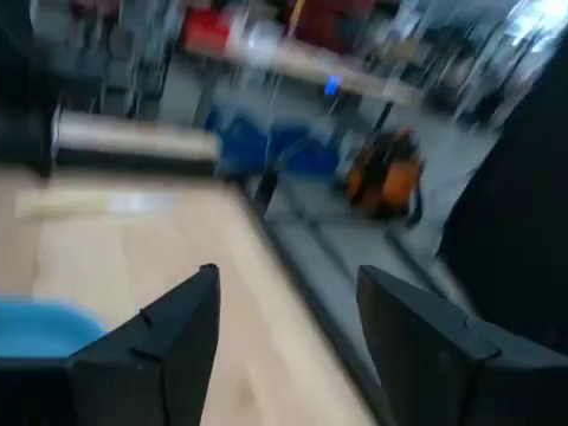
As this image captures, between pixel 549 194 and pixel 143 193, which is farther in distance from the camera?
pixel 549 194

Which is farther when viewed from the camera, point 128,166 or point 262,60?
point 262,60

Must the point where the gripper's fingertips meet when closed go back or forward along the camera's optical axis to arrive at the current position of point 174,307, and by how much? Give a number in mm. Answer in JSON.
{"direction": "back", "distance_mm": 35}

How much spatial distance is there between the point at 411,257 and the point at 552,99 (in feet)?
3.675

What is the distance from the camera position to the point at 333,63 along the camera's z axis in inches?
110.05

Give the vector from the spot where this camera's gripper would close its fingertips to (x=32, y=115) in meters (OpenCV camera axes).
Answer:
(-0.227, -0.107, 0.213)

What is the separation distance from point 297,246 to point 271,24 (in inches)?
92.62

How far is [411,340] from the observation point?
0.078 m

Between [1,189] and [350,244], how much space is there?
203.4 cm

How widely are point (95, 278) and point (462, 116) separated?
245.15 inches

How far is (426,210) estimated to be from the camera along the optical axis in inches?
127.94

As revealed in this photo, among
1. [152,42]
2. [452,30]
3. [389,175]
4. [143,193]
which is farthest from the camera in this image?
[452,30]

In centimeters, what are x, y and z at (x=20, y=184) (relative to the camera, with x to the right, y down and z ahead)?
(-35.0, -3.9, 47.7)

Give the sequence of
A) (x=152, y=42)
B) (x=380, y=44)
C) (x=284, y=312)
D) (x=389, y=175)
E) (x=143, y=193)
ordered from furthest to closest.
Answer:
1. (x=380, y=44)
2. (x=389, y=175)
3. (x=152, y=42)
4. (x=143, y=193)
5. (x=284, y=312)

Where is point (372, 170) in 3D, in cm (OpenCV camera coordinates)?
(58.8, -28.3, 264.3)

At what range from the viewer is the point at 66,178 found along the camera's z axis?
1.718 ft

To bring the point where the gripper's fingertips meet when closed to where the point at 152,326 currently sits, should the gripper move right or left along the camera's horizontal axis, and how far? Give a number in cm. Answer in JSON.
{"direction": "left", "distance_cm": 2.4}

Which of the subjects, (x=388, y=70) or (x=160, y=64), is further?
(x=388, y=70)

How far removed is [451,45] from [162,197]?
591.8 cm

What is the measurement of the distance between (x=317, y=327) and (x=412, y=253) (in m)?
2.185

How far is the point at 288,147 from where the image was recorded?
2.844 metres

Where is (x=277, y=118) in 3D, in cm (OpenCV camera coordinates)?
(-6.6, -84.7, 345.6)

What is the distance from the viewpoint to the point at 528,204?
210.0 centimetres

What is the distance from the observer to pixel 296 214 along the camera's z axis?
2.391 m

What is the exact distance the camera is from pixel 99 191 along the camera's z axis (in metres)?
0.526

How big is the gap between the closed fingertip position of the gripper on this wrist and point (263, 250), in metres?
0.444

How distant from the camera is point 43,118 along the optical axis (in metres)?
0.326
